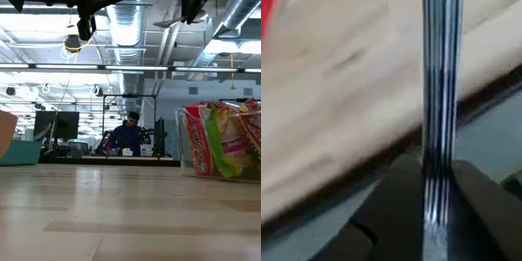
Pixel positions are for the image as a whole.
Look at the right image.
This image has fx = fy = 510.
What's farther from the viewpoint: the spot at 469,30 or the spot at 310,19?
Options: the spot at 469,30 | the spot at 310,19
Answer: the spot at 469,30
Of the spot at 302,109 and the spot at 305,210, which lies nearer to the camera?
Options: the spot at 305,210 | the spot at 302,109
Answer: the spot at 302,109
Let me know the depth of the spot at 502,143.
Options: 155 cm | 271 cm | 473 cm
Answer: 271 cm
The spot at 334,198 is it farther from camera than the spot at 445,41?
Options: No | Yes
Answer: Yes
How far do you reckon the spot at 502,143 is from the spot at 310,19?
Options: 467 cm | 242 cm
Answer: 242 cm
